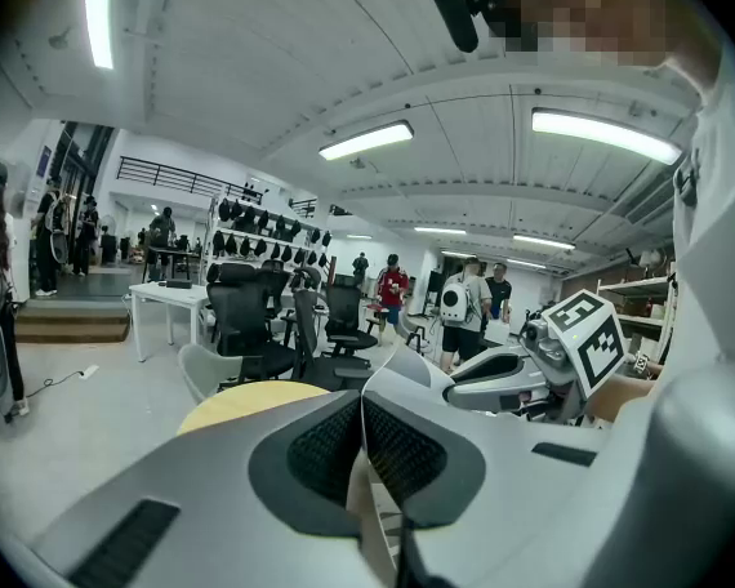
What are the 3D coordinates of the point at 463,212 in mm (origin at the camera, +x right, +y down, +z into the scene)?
(2075, -1773, 3784)

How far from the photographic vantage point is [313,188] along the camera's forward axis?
11.984 feet

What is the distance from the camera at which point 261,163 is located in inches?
107.70

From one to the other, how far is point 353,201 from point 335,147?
2516 millimetres

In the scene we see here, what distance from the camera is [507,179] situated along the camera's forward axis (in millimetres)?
2197

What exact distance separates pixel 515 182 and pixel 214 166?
9.329 meters

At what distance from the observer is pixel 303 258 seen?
10.510ft

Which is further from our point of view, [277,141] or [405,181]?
[405,181]

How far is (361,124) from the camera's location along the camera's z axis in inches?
71.32

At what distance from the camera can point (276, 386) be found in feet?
2.228

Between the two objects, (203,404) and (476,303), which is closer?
(203,404)

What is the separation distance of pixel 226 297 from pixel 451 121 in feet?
8.891

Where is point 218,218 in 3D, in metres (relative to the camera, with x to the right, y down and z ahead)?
(-1.878, -0.960, 2.014)

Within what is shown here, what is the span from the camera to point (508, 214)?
3.254 m

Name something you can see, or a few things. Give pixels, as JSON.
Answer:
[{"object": "cloth", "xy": [374, 531]}]

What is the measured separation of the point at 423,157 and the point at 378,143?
0.983 m

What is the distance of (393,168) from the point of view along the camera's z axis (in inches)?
107.60

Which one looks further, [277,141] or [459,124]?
[277,141]
